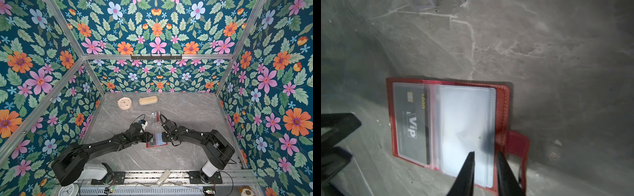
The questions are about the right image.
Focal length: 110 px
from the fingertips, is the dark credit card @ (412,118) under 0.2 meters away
yes
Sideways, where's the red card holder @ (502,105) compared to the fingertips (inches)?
0.7 inches to the right
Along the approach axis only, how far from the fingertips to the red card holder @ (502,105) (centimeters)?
2.6 centimeters
